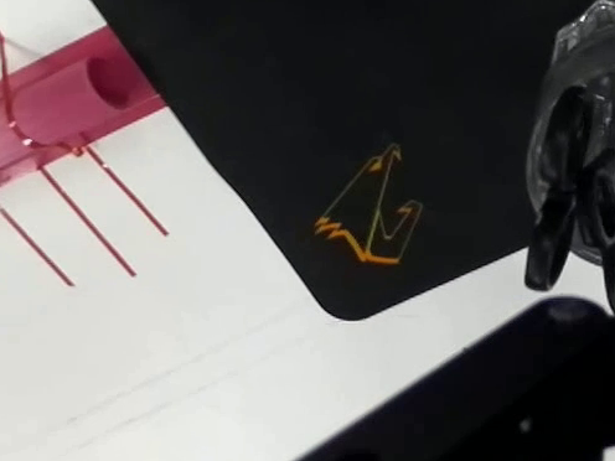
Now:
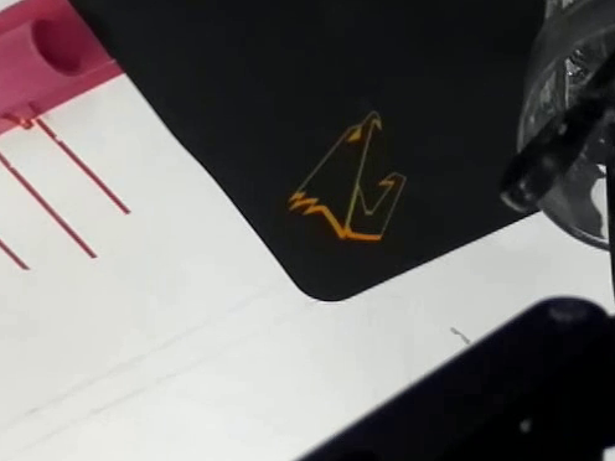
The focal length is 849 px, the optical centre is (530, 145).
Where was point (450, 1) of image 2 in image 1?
[465, 44]
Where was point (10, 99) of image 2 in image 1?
[64, 129]
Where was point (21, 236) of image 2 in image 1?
[68, 254]
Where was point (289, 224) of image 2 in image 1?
[313, 247]
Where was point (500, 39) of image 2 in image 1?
[510, 78]
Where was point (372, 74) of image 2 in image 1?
[393, 110]
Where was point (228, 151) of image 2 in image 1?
[259, 179]
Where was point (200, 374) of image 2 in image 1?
[227, 388]
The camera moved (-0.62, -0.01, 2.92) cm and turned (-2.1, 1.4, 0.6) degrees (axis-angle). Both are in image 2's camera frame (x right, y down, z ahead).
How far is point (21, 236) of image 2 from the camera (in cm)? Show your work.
Match in image 1: (68, 254)
Lens distortion: small
With the camera's turn undone = (68, 254) rotated by (2.1, -1.4, -0.6) degrees = (44, 229)
Shift in x = 44 - 21 = 23 px
Pixels from centre = 44 - 530 = -486 px
Depth = (focal length × move right - pixels from centre × move ahead) / shift = (849 × (-0.62) - (-486) × 2.92) / 23 = (-526.38 - (-1419.12)) / 23 = 892.74 / 23 = 38.8 cm
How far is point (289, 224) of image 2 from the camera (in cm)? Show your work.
Match in image 1: (313, 247)
Lens distortion: small
With the camera's turn undone = (313, 247) rotated by (2.1, -1.4, -0.6) degrees = (293, 218)
Shift in y = 218 - 224 = -6 px, too small to triangulate
Estimated depth ≈ 39.5 cm
